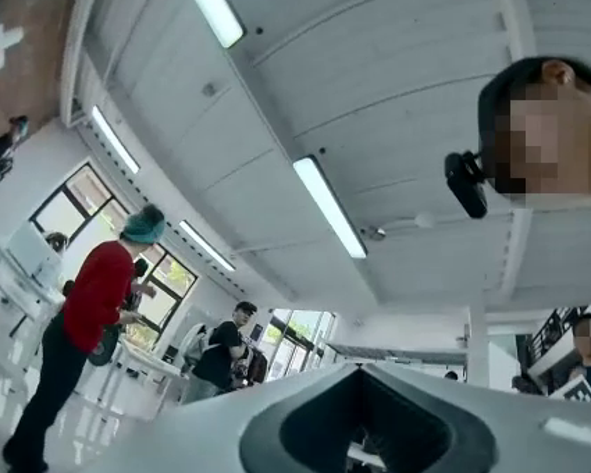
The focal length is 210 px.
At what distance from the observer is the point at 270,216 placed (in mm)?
2871

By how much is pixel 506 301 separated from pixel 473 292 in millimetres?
489

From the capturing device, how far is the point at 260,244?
3.434 m

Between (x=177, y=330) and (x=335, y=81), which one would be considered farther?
(x=177, y=330)

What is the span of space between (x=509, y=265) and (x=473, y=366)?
128.3cm

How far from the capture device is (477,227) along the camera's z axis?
1578mm

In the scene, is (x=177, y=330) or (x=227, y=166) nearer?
(x=227, y=166)

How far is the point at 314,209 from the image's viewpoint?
7.996 feet

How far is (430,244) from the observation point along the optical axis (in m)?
2.007

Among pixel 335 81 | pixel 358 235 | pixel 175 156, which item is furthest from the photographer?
pixel 175 156

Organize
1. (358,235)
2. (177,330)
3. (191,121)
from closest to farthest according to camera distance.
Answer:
1. (358,235)
2. (191,121)
3. (177,330)

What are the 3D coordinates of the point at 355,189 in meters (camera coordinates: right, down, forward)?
(0.574, -0.472, 2.008)

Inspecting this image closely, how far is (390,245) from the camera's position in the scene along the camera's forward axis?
2303 mm

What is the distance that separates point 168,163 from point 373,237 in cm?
296.8

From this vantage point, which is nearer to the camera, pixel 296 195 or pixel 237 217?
pixel 296 195

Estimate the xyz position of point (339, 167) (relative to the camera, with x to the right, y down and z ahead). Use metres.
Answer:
(0.396, -0.656, 1.920)

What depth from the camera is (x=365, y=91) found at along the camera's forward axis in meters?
1.372

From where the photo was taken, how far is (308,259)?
3.220m

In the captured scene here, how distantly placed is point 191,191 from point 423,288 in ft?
12.170

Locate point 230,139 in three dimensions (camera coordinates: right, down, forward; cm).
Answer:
(-73.5, -103.9, 226.3)

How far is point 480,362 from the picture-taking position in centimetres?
151.9

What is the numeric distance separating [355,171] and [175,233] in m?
4.272

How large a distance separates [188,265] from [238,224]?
2.503m
